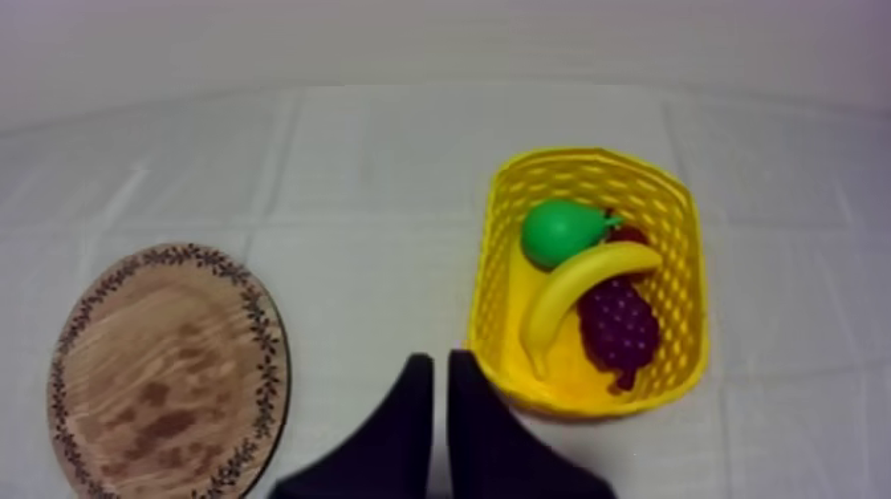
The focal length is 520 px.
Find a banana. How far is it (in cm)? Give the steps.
Position in the image: (576, 295)
Endpoints: (522, 343), (634, 243)
Apparent span = √((634 − 522)² + (343 − 243)²) = 150 px
Real span ≈ 12.8 cm
Distance from the camera = focal length × real span / apparent span = 520 × 12.8 / 150 = 44.4 cm
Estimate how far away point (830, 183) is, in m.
0.534
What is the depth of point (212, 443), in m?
0.414
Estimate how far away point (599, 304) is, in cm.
42.3
